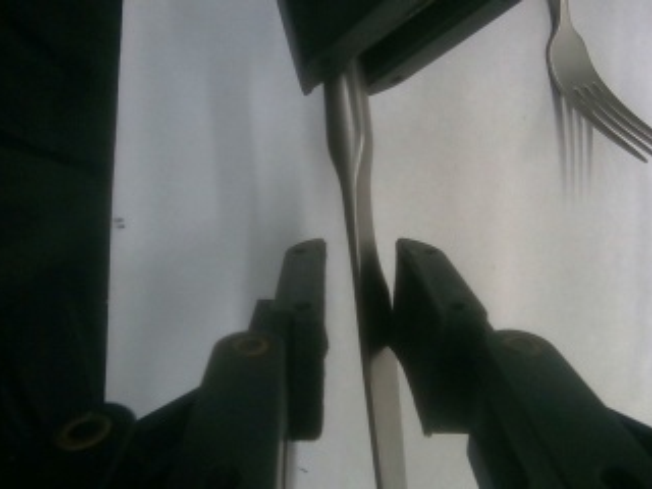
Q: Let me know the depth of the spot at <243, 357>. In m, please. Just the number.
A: 0.07
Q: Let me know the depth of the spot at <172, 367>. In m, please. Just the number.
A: 0.12
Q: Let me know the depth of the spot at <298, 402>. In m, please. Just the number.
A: 0.08
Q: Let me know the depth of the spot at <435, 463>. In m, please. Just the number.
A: 0.16
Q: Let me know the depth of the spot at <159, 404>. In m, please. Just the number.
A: 0.12
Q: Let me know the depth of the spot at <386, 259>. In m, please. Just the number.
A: 0.15
